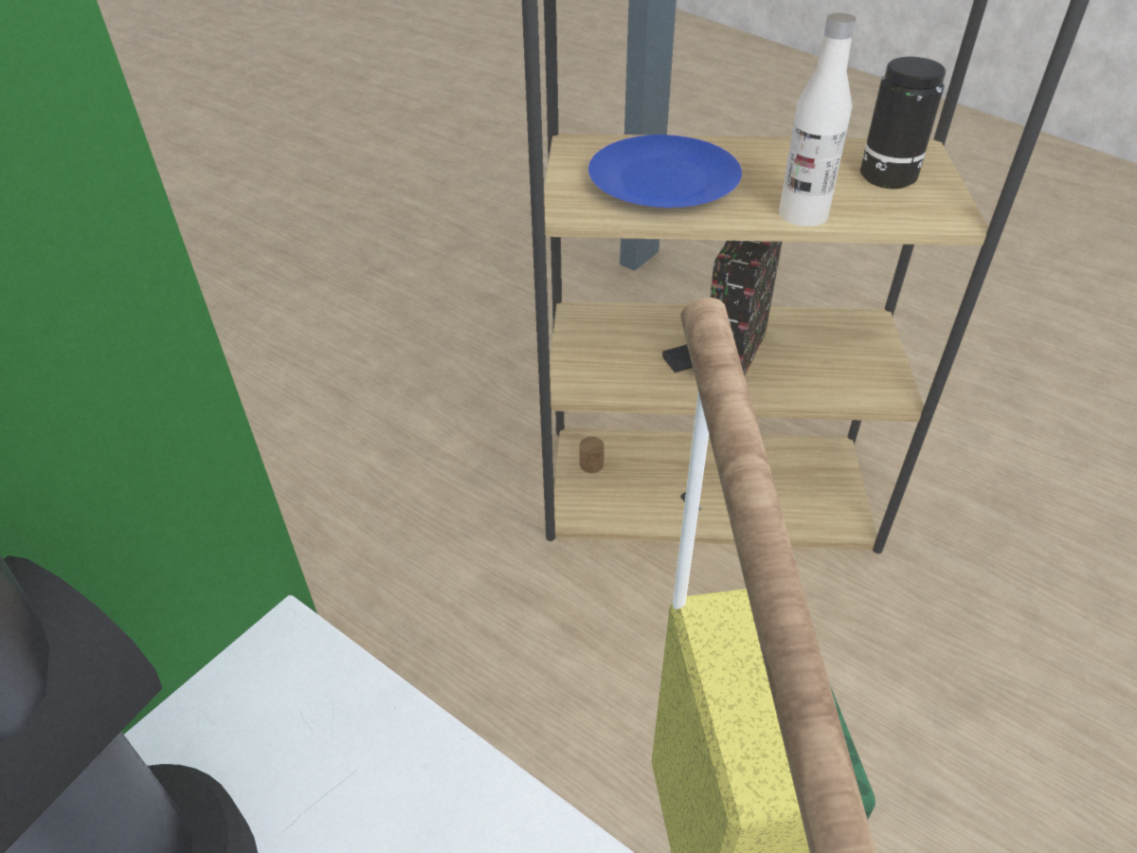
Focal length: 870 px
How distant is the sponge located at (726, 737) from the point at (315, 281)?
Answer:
199.5 cm
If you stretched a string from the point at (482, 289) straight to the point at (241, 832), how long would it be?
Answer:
172.7 cm
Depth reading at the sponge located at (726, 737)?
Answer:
18.7 cm
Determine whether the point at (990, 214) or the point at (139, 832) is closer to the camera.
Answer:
the point at (139, 832)
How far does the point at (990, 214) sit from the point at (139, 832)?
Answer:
237.4 cm
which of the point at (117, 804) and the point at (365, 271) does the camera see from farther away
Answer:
the point at (365, 271)
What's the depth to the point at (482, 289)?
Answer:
200.6 cm
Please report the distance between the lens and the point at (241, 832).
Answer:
34.7 cm
